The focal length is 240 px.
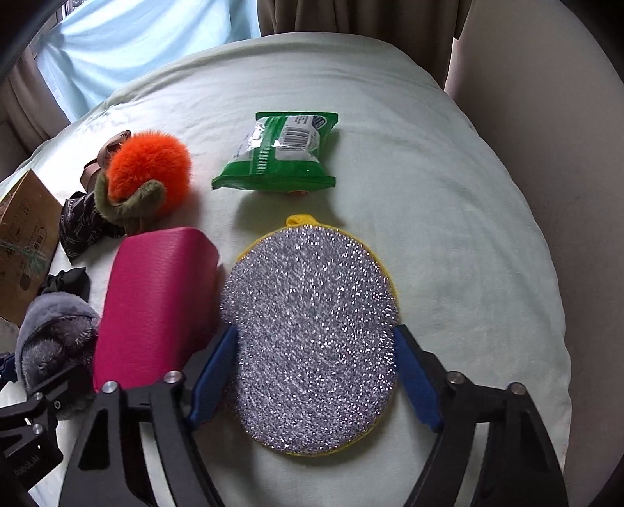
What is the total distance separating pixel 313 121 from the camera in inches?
5.97

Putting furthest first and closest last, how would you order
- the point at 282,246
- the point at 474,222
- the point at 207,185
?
the point at 207,185, the point at 474,222, the point at 282,246

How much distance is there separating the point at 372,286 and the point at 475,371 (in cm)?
7.2

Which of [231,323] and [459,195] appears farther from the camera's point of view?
[459,195]

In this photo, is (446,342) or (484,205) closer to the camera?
(446,342)

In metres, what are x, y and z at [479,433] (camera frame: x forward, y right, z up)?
(0.075, 0.082, -0.083)

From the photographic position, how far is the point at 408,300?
0.113 m

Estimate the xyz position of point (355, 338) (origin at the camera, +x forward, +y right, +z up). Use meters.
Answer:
(0.095, 0.018, -0.030)

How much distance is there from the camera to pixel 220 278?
0.420 ft

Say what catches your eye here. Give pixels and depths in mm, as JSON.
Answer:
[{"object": "green wipes packet", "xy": [281, 152], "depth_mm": 126}]

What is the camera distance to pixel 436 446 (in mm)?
44

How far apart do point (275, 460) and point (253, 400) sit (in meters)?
0.033

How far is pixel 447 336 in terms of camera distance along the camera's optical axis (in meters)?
0.102

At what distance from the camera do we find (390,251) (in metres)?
0.127

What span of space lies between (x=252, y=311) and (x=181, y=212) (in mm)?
106

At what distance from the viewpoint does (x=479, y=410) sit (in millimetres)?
52

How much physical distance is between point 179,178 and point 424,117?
0.243m

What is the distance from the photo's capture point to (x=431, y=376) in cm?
7.0
